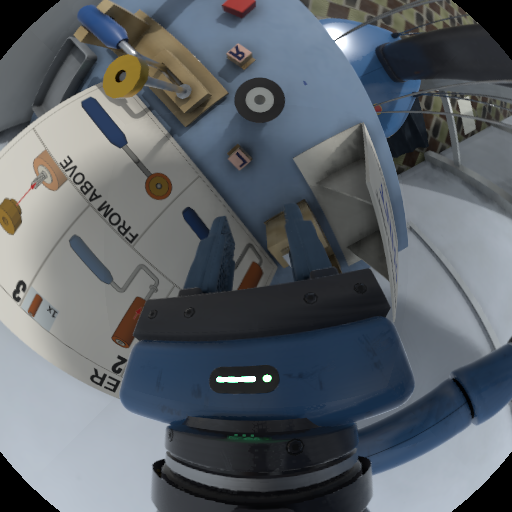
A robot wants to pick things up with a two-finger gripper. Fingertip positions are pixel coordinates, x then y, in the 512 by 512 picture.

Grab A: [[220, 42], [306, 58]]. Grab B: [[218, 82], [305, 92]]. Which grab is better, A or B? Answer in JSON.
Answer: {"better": "B", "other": "misses"}

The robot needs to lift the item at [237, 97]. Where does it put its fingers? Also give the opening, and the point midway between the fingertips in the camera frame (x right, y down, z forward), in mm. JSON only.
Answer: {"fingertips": [[225, 99], [292, 109]], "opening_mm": 62, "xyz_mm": [3, -141, 140]}

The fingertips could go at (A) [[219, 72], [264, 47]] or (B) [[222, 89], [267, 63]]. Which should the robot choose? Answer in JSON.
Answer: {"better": "A", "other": "slips"}

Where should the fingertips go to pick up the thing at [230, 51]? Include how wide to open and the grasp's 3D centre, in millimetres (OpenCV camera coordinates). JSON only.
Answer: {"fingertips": [[227, 67], [253, 48]], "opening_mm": 41, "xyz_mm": [-18, -236, 144]}

